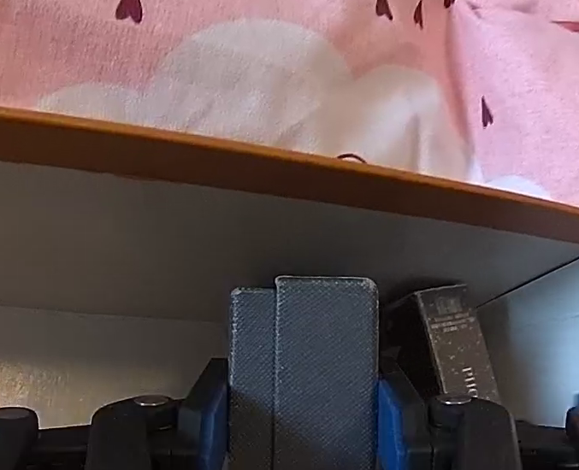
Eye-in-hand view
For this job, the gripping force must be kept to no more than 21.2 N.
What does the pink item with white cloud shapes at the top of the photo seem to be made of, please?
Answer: Fabric
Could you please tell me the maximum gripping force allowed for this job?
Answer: 21.2 N
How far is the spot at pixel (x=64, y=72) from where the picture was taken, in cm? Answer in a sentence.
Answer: The camera is separated from the spot at pixel (x=64, y=72) by 21.0 cm.
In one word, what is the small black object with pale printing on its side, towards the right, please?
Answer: Box
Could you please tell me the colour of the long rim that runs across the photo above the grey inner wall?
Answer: Orange-brown
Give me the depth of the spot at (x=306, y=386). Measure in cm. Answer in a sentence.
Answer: The range from the camera to the spot at (x=306, y=386) is 13.3 cm.
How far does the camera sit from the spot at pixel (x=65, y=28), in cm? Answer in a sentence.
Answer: The z-distance from the camera to the spot at pixel (x=65, y=28) is 20.6 cm.
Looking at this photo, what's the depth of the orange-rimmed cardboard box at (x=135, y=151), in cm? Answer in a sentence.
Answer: From the viewpoint of this photo, the orange-rimmed cardboard box at (x=135, y=151) is 11.6 cm away.
